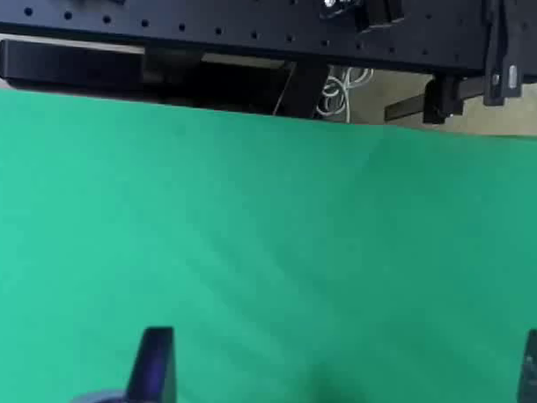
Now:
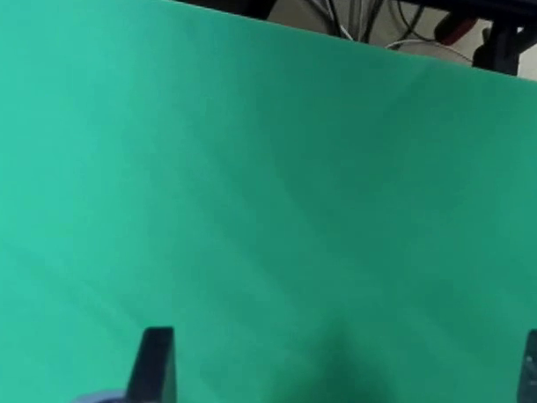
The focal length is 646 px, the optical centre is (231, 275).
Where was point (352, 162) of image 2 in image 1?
[324, 227]
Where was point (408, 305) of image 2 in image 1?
[378, 338]
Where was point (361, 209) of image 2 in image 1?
[334, 266]
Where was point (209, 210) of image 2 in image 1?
[209, 283]
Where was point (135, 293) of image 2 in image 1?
hidden
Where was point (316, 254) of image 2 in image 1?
[300, 307]
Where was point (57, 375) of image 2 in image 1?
out of view
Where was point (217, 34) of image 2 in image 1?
[201, 131]
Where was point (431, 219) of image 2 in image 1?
[393, 266]
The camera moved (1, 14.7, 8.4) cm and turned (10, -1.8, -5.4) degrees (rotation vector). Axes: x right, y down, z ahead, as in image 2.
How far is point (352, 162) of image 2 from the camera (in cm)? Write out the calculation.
In image 1: (324, 227)
Lens distortion: small
Corrected for the turn = (324, 227) rotated by (-10, 1.8, 5.4) degrees = (344, 350)
Disparity in y = 350 - 162 = 188 px
Pixels from centre = 350 - 275 = 75 px
Depth = (focal length * move down - pixels from centre * move ahead) / disparity = (646 * 14.7 - 75 * 8.4) / 188 = (9496.2 - 630) / 188 = 8866.2 / 188 = 47.2 cm
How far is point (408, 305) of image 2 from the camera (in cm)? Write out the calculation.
In image 1: (378, 338)
Lens distortion: small
Corrected for the turn = (378, 338) rotated by (-10, 1.8, 5.4) degrees = (393, 471)
Disparity in y = 471 - 305 = 166 px
Pixels from centre = 471 - 275 = 196 px
Depth = (focal length * move down - pixels from centre * move ahead) / disparity = (646 * 14.7 - 196 * 8.4) / 166 = (9496.2 - 1646.4) / 166 = 7849.8 / 166 = 47.3 cm
